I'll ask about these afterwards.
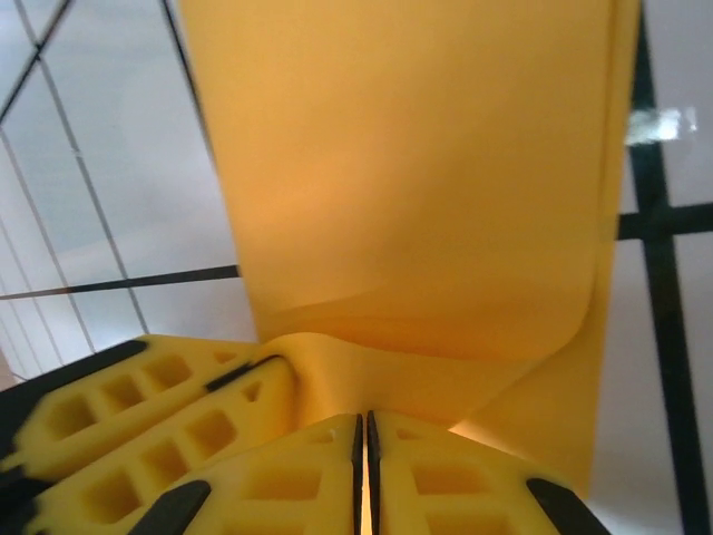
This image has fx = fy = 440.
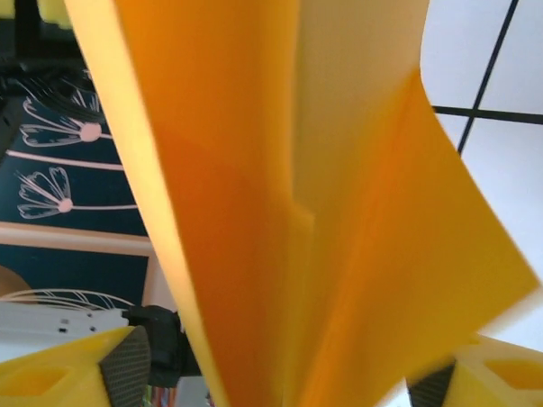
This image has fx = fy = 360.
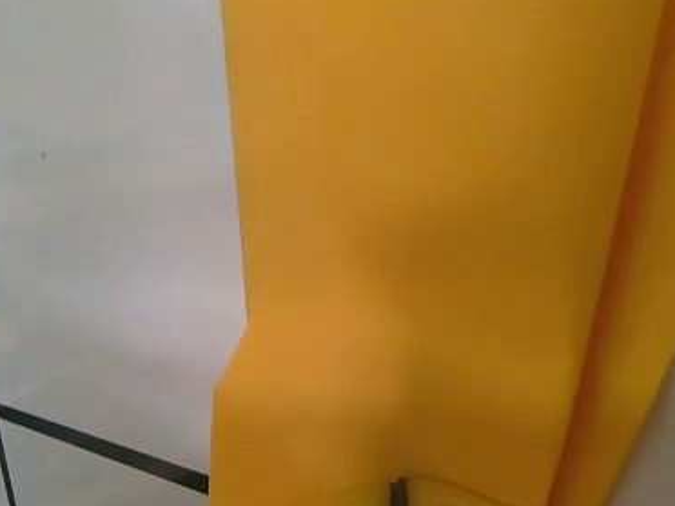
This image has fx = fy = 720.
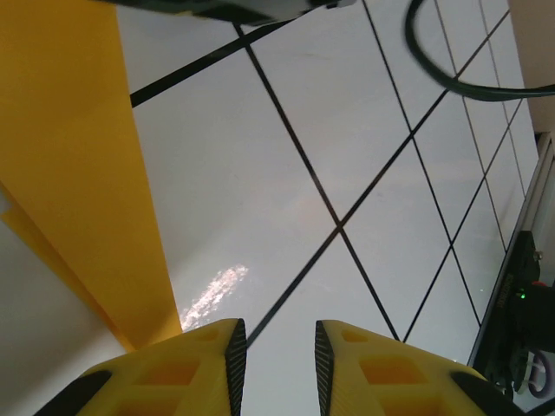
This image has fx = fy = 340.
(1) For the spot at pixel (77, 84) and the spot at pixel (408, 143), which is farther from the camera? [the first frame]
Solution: spot at pixel (77, 84)
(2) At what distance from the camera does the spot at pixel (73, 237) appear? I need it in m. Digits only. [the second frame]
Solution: 0.671
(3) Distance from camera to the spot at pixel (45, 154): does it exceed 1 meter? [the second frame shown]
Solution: Nope.
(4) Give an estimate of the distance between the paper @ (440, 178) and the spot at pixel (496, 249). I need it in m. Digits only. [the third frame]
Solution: 0.010
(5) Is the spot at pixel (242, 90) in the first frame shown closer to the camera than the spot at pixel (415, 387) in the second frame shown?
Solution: Nope.
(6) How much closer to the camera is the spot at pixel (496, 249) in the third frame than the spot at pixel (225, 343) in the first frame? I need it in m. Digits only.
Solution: 0.048
